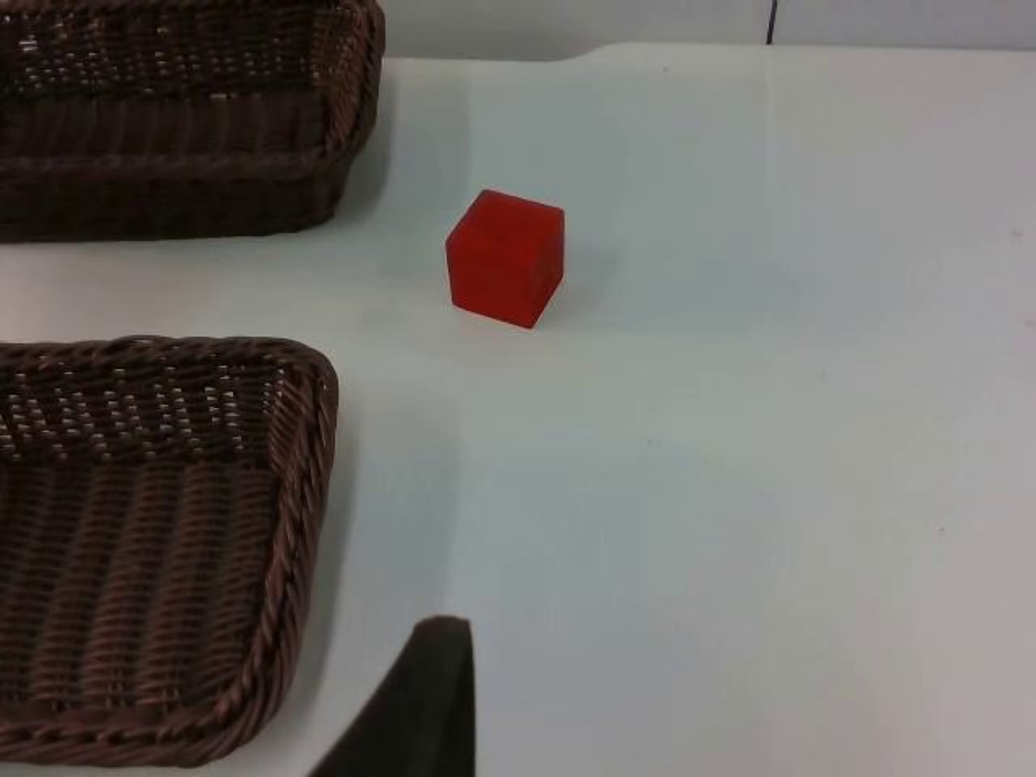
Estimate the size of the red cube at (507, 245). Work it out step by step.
Physical size ≈ 6.5 cm
Edge pixels: (489, 316), (520, 200)
Size in pixels = √((520 - 489)² + (316 - 200)²) = 120 px
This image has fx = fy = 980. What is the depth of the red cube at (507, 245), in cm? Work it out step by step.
Depth = focal length × physical size / size in pixels = 980 × 6.5 / 120 = 53.1 cm
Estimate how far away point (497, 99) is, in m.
0.69
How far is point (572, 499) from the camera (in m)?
0.47
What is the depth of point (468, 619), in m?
0.43
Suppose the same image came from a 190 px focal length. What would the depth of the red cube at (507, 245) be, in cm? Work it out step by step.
Depth = focal length × physical size / size in pixels = 190 × 6.5 / 120 = 10.3 cm
